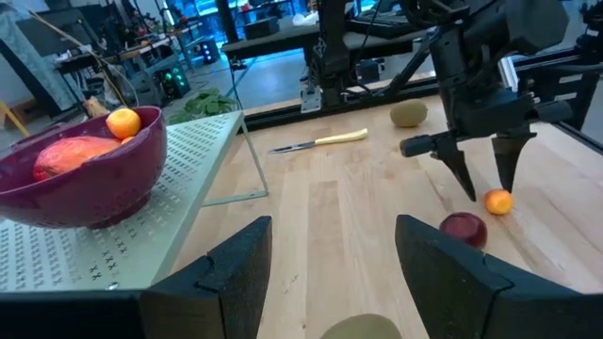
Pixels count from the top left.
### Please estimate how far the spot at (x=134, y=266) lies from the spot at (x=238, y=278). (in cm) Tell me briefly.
approx 18.8cm

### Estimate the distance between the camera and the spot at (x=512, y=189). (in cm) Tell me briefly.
40.8cm.

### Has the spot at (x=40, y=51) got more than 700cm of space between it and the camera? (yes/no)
No.

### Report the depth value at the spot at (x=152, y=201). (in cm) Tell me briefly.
Roughly 29.1cm.

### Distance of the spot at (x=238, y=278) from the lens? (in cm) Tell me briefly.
About 7.0cm from the camera.

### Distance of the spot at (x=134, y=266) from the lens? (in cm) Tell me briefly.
The spot at (x=134, y=266) sits about 21.8cm away.

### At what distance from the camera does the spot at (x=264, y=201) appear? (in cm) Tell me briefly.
Its depth is about 51.8cm.

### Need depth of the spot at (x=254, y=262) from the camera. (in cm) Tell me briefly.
The spot at (x=254, y=262) sits about 8.2cm away.

